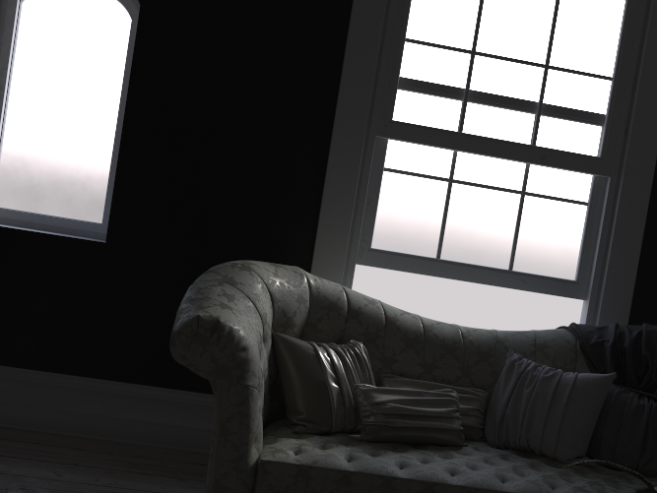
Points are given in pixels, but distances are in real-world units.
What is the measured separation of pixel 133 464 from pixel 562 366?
2.24 meters

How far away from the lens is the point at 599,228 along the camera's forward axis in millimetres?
4954

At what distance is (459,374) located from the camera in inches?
169

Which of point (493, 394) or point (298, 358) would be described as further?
point (493, 394)

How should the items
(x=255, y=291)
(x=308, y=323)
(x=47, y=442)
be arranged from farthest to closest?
(x=47, y=442) > (x=308, y=323) > (x=255, y=291)

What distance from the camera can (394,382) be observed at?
415 centimetres

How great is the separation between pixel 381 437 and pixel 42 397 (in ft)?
7.00

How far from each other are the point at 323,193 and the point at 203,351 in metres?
1.74

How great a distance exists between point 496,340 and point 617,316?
935 millimetres

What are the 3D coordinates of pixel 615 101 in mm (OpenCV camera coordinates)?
(1627, -822, 4910)

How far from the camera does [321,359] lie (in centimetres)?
389

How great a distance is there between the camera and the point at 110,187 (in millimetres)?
5194

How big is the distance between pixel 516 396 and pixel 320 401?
0.97 m

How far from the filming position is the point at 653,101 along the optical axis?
4893 mm

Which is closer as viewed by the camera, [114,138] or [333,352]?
[333,352]

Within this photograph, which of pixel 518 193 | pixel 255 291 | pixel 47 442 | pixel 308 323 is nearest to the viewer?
pixel 255 291

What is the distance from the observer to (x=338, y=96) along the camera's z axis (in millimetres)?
4814

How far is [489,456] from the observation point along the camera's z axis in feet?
12.4

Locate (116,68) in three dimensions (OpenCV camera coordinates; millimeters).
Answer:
(-1226, -1033, 5233)

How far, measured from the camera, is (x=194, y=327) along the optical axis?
3.26m

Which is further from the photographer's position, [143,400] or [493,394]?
[143,400]

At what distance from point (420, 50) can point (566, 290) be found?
1.60 metres

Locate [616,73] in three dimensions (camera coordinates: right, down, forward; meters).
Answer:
(1.63, -0.98, 4.91)
